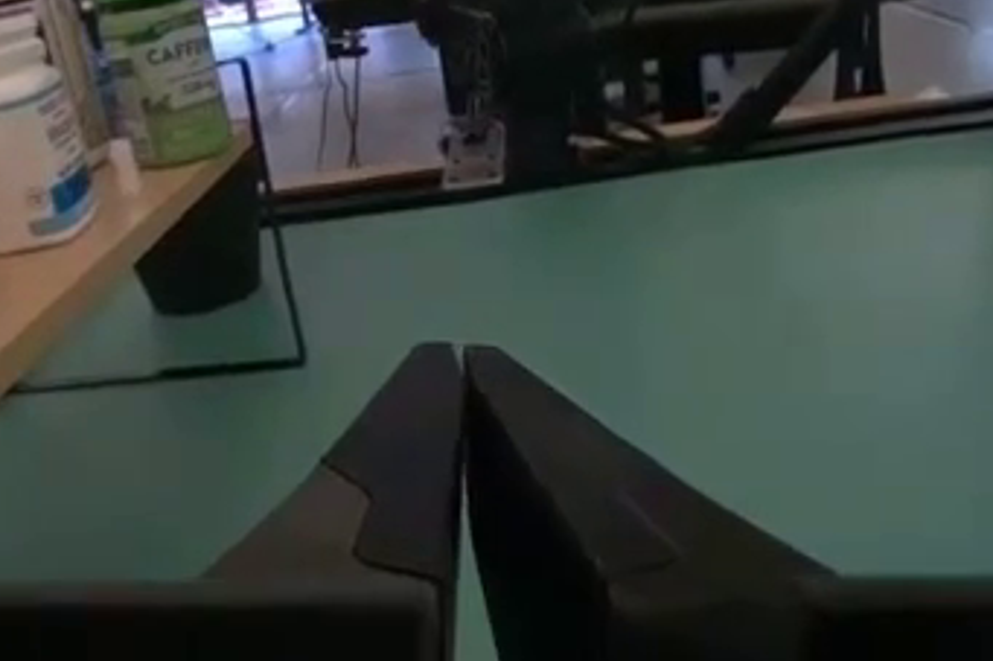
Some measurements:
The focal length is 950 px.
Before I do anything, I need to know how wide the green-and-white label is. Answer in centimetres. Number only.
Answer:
4.6
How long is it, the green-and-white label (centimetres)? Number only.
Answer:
7.0
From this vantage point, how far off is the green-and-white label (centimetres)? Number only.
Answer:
42.8
